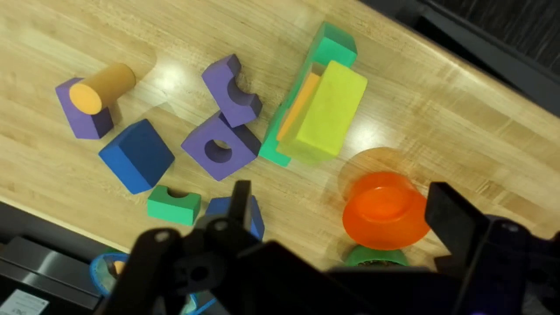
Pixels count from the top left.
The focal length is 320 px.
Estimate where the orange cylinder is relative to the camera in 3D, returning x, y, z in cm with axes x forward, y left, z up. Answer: [37.3, 20.4, 8.2]
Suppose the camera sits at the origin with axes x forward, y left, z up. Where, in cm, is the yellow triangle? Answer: [26.6, -4.5, 3.8]
